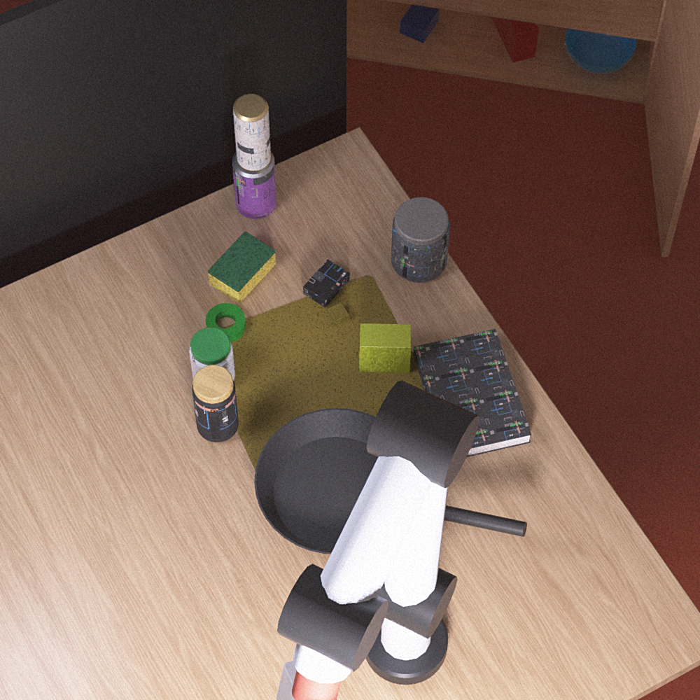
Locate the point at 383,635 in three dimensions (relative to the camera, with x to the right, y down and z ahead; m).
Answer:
(0.046, 0.397, 2.715)

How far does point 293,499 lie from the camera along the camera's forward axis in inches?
113.79

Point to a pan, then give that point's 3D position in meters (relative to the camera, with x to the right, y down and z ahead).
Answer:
[330,479], at (-0.030, 0.193, 2.907)

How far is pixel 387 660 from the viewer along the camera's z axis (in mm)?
2730

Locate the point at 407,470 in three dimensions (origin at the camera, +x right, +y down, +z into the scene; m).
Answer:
(0.065, 0.136, 2.212)

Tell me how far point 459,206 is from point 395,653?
5.191 feet

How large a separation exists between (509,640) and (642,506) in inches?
40.93

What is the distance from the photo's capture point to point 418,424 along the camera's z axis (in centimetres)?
219.7

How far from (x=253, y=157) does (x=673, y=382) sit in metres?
1.25

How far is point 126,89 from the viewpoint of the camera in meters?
2.96

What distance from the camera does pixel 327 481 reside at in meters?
2.90

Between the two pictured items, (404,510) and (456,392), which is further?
(456,392)

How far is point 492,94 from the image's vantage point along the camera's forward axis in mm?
4266

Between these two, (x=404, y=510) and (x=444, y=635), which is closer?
(x=404, y=510)

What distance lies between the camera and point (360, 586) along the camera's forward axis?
2.24 meters

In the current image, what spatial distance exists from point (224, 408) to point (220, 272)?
0.938ft

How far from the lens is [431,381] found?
2.97 metres

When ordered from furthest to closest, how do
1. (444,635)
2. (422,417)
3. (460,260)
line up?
(460,260), (444,635), (422,417)
